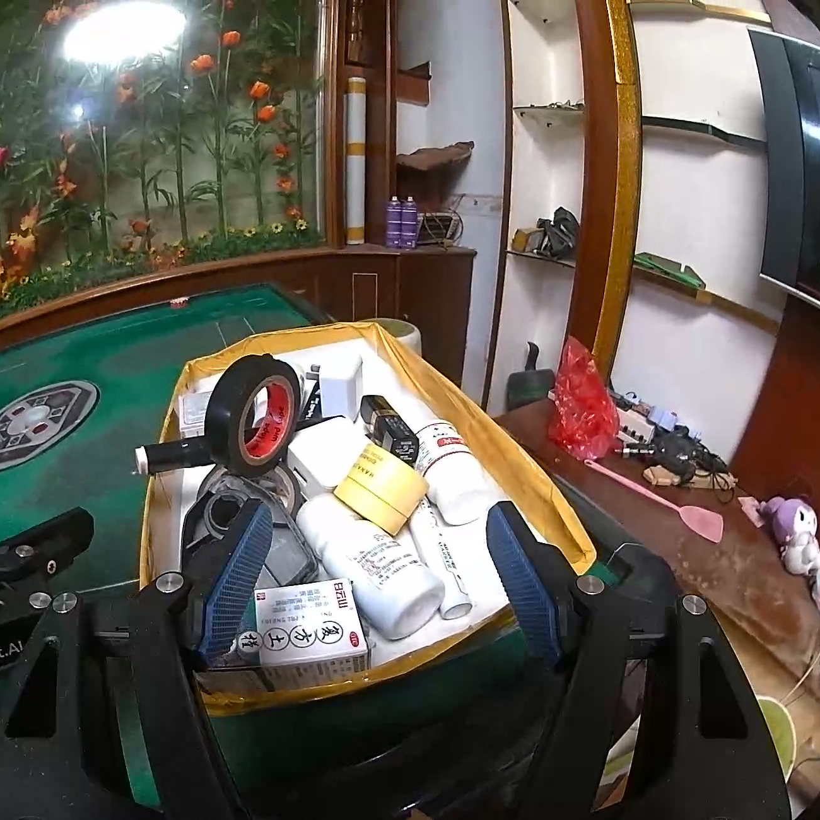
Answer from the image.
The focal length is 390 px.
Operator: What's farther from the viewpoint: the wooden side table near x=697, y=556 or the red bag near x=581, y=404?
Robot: The red bag
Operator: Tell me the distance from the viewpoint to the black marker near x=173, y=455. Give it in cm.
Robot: 19.1 cm
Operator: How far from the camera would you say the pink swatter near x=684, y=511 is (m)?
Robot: 0.715 m
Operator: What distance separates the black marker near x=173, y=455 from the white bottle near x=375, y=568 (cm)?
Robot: 12.4 cm
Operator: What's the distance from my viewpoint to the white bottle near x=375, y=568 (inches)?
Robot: 6.0 in
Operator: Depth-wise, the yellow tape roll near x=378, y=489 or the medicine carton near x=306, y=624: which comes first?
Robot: The medicine carton
